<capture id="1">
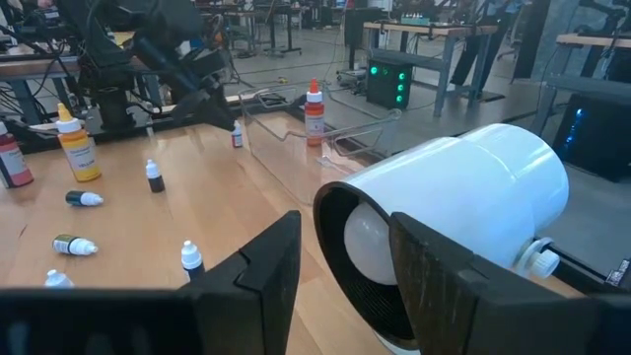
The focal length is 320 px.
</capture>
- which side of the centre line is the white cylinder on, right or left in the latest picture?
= right
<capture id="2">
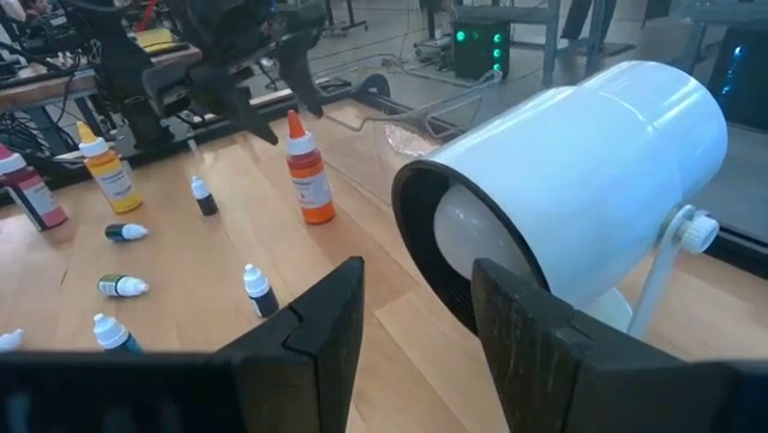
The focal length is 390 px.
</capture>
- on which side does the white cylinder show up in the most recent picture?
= right
